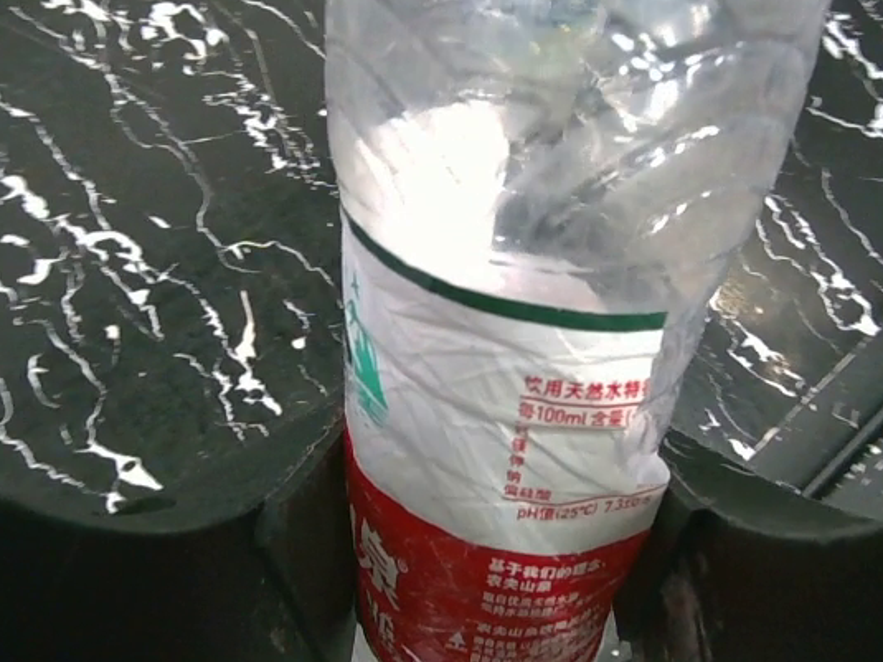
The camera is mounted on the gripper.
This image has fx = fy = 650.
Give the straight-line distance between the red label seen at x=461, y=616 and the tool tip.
Straight-line range from the fingertips to the red label seen at x=461, y=616: 6.5 cm.
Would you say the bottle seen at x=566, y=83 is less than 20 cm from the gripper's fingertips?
Yes.
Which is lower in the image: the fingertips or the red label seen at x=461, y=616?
In the image, the red label seen at x=461, y=616 appears lower than the fingertips.
